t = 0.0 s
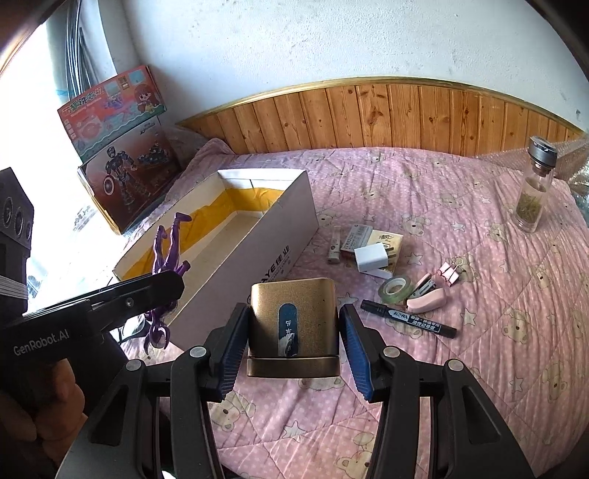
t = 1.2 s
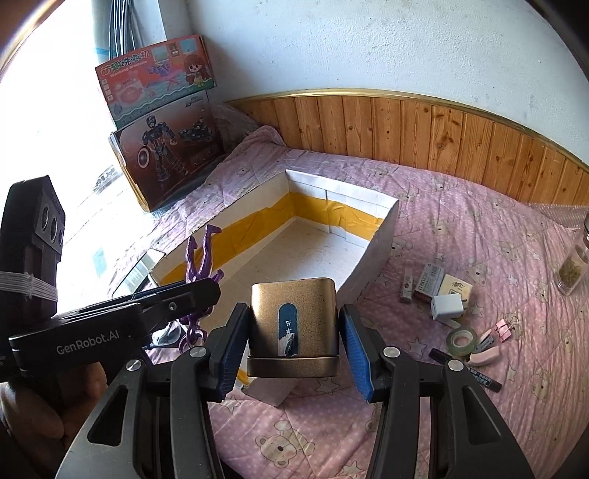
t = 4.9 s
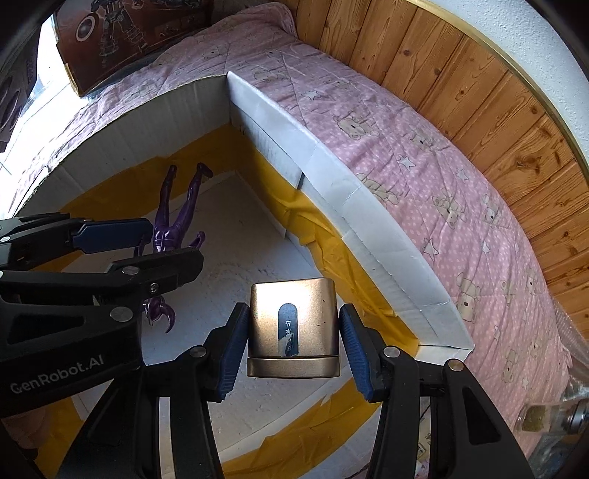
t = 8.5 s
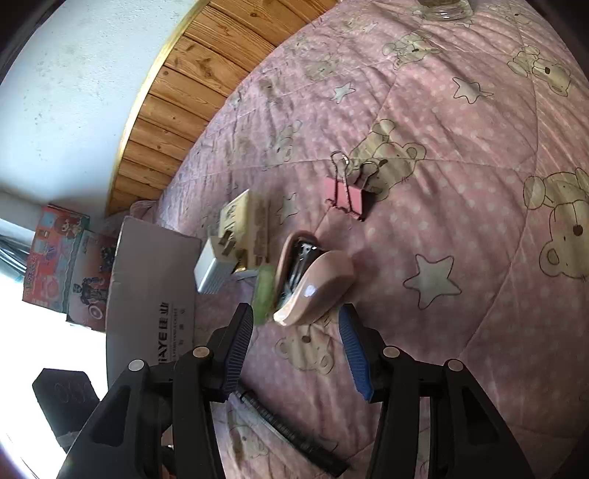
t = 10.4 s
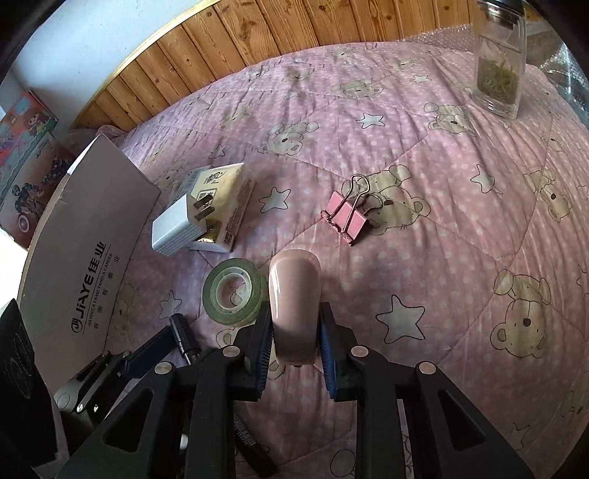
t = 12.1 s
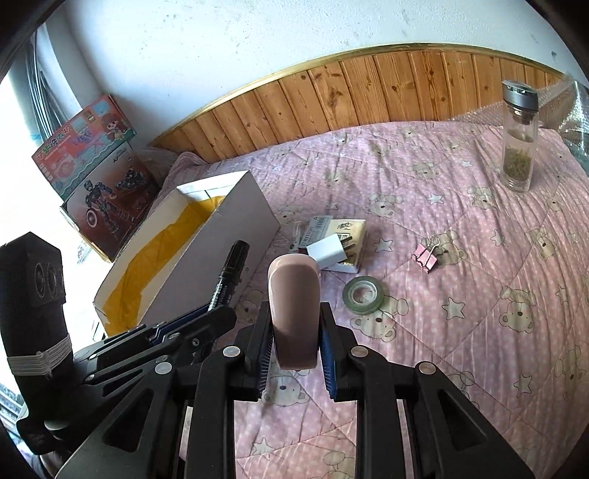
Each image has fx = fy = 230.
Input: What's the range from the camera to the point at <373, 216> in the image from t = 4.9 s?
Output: 9.4 cm.
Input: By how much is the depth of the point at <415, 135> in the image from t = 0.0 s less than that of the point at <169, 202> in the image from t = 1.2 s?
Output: 16.0 cm.
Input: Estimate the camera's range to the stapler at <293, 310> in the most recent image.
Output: 9.8 cm.
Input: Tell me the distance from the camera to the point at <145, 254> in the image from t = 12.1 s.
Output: 38.3 cm.
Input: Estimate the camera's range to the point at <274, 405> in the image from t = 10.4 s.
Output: 11.2 cm.
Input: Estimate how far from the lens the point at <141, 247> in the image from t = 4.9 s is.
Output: 12.6 cm.
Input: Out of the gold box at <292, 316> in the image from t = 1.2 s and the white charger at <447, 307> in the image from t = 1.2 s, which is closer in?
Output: The gold box.
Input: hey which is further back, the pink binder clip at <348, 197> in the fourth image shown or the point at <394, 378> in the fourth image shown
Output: The pink binder clip at <348, 197> in the fourth image shown.
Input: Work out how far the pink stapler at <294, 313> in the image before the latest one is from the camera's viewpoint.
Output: 9.9 cm.
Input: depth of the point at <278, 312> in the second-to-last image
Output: 10.0 cm.
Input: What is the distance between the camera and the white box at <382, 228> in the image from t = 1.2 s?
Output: 27.2 cm.
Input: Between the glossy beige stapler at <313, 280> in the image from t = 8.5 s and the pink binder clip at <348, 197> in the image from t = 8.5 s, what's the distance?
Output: 5.6 cm.
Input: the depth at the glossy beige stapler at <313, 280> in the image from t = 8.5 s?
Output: 11.8 cm.
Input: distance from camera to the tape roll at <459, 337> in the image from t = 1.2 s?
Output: 24.1 cm.
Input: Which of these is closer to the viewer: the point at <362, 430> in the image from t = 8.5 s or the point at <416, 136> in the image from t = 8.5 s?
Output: The point at <362, 430> in the image from t = 8.5 s.
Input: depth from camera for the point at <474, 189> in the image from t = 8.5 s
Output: 8.6 cm.
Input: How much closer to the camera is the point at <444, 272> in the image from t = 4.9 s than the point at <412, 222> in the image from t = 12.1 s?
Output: 6.6 cm.
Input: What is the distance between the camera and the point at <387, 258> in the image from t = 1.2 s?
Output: 37.0 cm.
